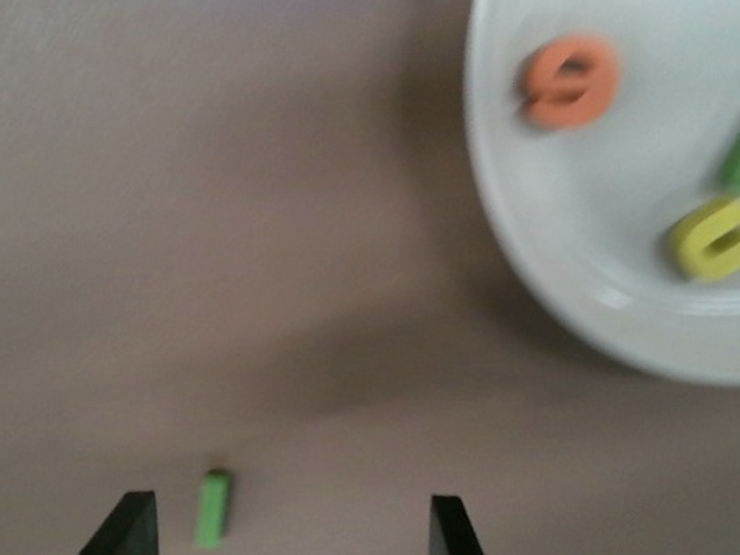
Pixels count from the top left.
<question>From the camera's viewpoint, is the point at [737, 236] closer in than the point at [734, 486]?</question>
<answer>yes</answer>
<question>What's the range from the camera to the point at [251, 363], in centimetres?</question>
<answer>22.0 cm</answer>
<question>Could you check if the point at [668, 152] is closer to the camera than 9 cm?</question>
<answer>no</answer>
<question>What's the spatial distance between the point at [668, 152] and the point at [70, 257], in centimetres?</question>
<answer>19.2 cm</answer>
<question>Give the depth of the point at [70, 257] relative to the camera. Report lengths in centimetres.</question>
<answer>20.2 cm</answer>
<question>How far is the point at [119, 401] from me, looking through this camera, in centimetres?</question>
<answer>22.0 cm</answer>
